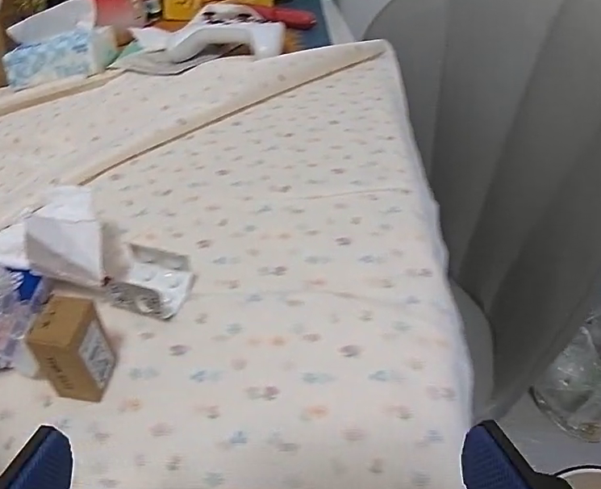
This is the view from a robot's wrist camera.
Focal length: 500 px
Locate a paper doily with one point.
I can't find the paper doily in this picture.
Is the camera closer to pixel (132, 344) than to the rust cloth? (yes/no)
I don't see the rust cloth anywhere in the frame.
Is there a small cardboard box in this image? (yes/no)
Yes
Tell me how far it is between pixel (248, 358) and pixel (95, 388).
Close to 3.1 inches.
